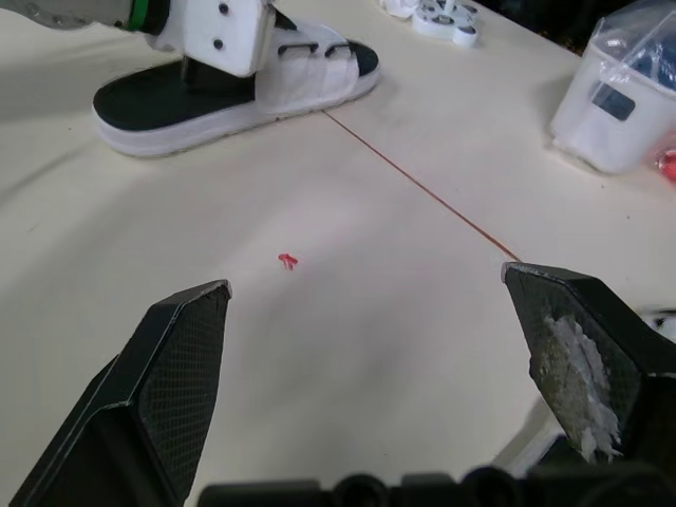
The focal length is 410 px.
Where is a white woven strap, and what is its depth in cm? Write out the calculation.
Pixel: (306, 78)
Edges: (307, 23), (307, 110)
Size in pixels = 110 − 23 = 87 px
Physical size ≈ 6.9 cm
Distance = focal length × physical size ÷ size in pixels = 410 × 6.9 ÷ 87 = 32.5 cm
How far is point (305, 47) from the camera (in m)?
0.312
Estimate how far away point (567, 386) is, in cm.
7.5
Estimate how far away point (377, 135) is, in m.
0.346
